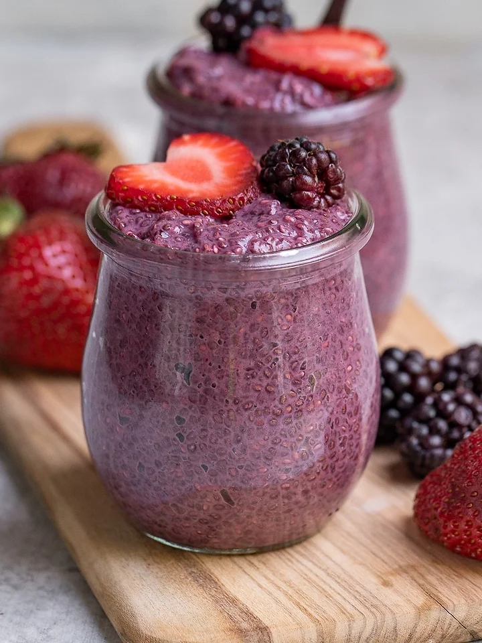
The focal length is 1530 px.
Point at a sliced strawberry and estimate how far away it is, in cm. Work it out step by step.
Location: (190, 177)
Edge pixels: (106, 189), (257, 169)
Apparent size = √((257 - 106)² + (189 - 169)²) = 152 px
True size ≈ 3.5 cm
Distance = focal length · true size / apparent size = 1530 · 3.5 / 152 = 35.2 cm
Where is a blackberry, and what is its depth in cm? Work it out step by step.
Location: (403, 387)
Edge pixels: (381, 443), (417, 350)
Apparent size = √((417 - 381)² + (443 - 350)²) = 100 px
True size ≈ 2.6 cm
Distance = focal length · true size / apparent size = 1530 · 2.6 / 100 = 39.8 cm
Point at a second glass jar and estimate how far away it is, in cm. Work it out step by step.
Location: (335, 132)
Edge pixels: (156, 66), (407, 225)
Apparent size = √((407 - 156)² + (225 - 66)²) = 297 px
True size ≈ 8.2 cm
Distance = focal length · true size / apparent size = 1530 · 8.2 / 297 = 42.2 cm
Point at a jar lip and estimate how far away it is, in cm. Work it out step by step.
Location: (228, 260)
Edge pixels: (92, 240), (363, 244)
Apparent size = √((363 - 92)² + (244 - 240)²) = 271 px
True size ≈ 5.9 cm
Distance = focal length · true size / apparent size = 1530 · 5.9 / 271 = 33.3 cm
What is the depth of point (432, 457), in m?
0.38
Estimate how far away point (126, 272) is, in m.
0.34
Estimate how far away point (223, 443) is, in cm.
33.7
